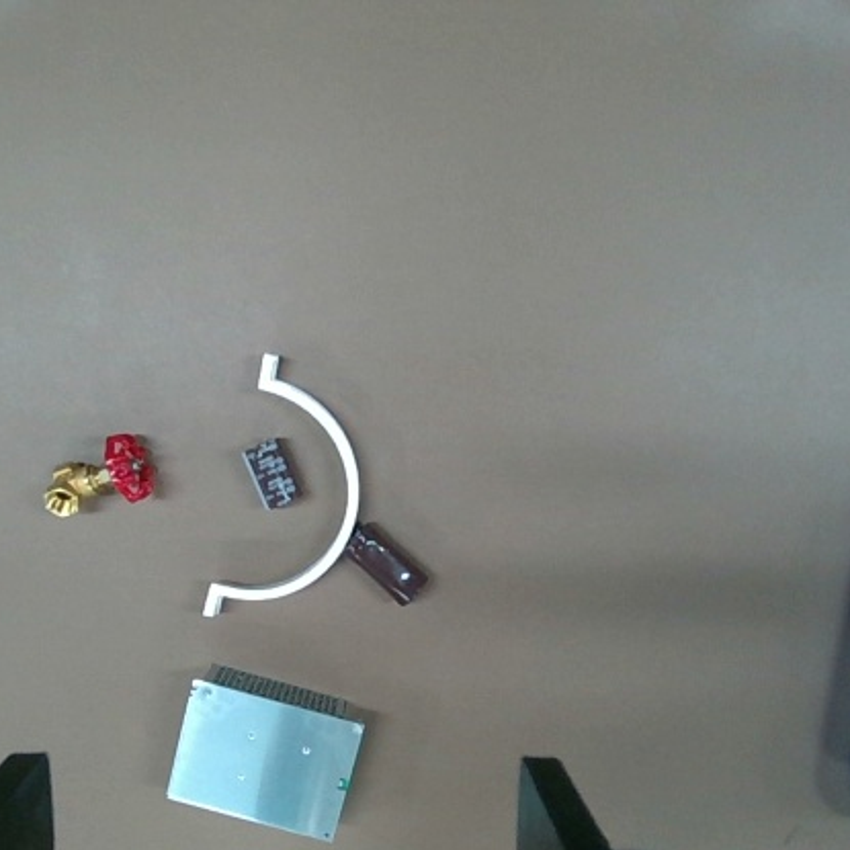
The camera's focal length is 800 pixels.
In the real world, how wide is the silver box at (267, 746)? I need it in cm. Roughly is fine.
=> about 13 cm
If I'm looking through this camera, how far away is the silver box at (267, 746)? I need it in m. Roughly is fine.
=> about 0.58 m
